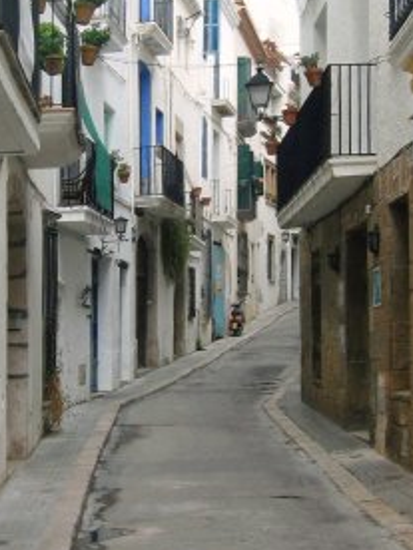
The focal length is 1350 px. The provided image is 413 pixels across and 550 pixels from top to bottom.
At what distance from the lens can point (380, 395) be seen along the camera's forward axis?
1305 cm

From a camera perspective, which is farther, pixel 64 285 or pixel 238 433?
pixel 64 285

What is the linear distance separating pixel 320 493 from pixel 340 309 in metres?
5.29

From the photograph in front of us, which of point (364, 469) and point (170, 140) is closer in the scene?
point (364, 469)

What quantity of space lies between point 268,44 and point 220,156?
12.7 feet

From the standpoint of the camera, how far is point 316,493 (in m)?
10.8

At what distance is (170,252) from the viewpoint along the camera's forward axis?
2885 centimetres

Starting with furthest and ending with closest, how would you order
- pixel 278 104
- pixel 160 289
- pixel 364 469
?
pixel 278 104 → pixel 160 289 → pixel 364 469

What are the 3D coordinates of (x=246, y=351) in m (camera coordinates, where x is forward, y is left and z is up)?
(32.58, -0.95, -1.83)

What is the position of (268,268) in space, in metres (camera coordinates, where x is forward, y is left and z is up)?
(50.28, -2.29, 0.27)

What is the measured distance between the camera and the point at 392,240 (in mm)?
12692

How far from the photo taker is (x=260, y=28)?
1808 inches

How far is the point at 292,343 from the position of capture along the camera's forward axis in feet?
113

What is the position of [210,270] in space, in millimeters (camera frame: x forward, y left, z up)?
(36653, -107, 139)

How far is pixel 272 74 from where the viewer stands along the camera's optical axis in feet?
130

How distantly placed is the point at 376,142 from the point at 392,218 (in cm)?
109

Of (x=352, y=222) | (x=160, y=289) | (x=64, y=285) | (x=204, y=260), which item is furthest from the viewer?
(x=204, y=260)

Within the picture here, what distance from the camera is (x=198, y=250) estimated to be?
1288 inches

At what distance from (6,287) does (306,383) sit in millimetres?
7920

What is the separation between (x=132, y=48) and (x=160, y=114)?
11.4 feet

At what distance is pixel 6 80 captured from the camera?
6551 millimetres

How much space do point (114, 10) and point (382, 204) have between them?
355 inches

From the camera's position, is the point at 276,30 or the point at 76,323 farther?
the point at 276,30
